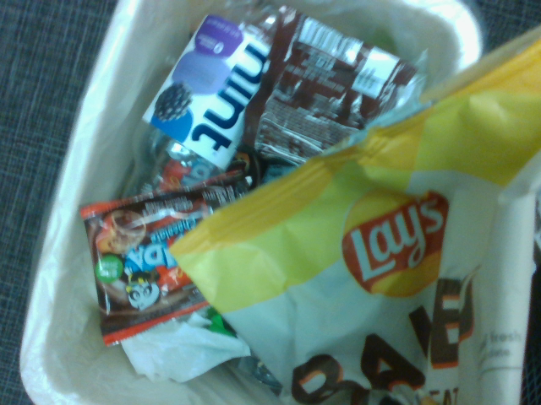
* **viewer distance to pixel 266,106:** 38.8 centimetres
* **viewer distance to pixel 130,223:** 36.0 centimetres
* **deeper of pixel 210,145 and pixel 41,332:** pixel 210,145
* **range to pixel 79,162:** 33.9 centimetres
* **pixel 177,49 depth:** 42.6 centimetres
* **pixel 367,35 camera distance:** 40.4 centimetres
